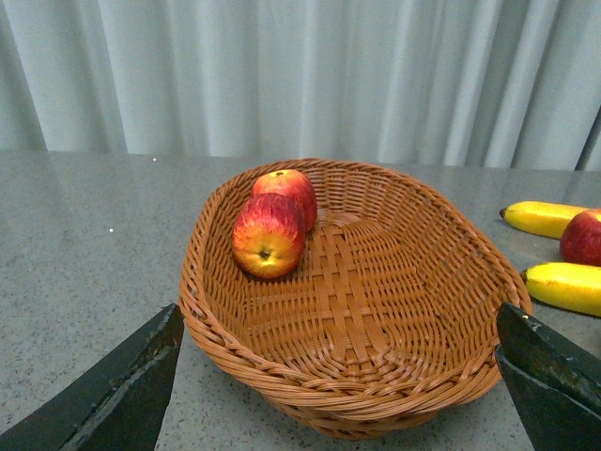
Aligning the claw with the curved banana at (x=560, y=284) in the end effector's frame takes 21.9 centimeters right and 13.4 centimeters down.
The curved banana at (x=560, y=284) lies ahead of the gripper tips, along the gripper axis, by 18.1 centimeters.
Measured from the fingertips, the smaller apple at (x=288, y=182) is 28.2 centimeters away.
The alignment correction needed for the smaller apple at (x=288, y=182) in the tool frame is 2.0 centimeters left and 7.6 centimeters down.
